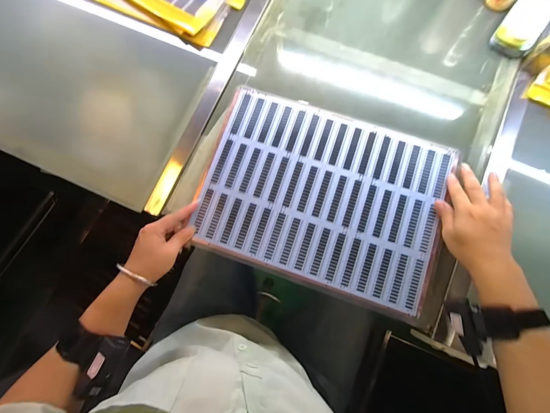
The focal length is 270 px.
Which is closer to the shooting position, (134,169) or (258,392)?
(258,392)

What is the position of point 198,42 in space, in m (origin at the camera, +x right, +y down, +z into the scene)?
(-0.142, -0.306, 0.508)

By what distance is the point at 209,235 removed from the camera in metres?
0.449

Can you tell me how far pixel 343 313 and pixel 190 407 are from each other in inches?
14.99

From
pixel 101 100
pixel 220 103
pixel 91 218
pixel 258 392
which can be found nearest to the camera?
pixel 258 392

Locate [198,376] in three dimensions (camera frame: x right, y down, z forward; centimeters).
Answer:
(-7.6, 16.9, 26.9)

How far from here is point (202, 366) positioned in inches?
11.24

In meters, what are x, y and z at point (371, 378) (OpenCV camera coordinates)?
(0.332, 0.592, 0.937)

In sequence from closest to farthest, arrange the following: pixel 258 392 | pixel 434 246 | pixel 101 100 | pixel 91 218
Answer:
pixel 258 392, pixel 434 246, pixel 101 100, pixel 91 218

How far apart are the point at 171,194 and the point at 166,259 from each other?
116 mm

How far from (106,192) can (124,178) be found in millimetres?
40

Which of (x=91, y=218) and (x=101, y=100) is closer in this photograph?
(x=101, y=100)

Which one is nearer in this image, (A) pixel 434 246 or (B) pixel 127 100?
(A) pixel 434 246

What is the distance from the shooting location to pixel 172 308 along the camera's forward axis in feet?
1.836

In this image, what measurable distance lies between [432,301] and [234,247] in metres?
0.327

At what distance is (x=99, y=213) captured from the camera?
91.8 cm

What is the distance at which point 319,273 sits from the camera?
0.436 metres

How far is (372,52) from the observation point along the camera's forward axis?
0.518 m

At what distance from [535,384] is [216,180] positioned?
0.477 m

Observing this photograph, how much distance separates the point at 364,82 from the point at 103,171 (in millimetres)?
514

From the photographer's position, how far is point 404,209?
45.3cm

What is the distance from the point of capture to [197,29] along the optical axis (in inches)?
19.69

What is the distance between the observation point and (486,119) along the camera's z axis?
482 millimetres
